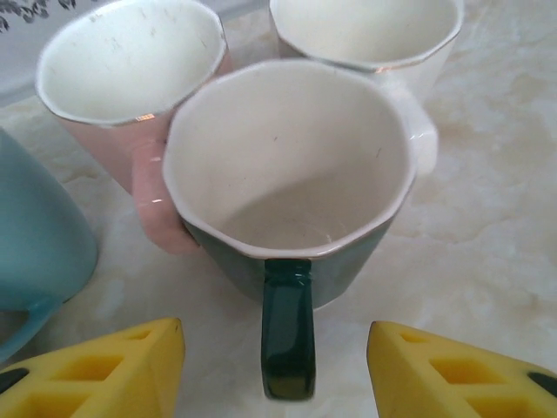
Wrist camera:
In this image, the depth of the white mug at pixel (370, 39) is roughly 185 mm.
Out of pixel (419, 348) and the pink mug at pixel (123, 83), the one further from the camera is the pink mug at pixel (123, 83).
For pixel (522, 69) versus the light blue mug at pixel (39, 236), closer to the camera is the light blue mug at pixel (39, 236).
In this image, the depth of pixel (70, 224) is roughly 184 mm.
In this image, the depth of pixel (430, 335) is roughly 80 mm.
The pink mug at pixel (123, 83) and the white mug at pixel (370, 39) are 132 mm apart.
